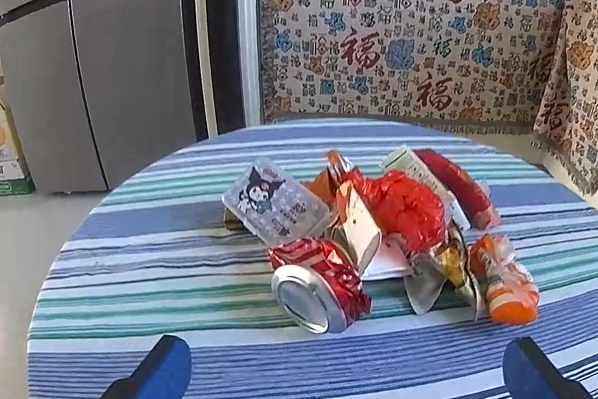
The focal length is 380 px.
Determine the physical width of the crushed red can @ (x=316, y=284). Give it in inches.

Approximately 2.4 in.

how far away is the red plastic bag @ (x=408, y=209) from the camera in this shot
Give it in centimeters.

It's 29.4 cm away.

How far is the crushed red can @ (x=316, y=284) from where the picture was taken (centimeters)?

Looks like 25.5 cm.

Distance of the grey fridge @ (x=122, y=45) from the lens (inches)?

Its depth is about 37.9 in.

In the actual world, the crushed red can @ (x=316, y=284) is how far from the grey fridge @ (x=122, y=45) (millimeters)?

I'd say 1169 mm.

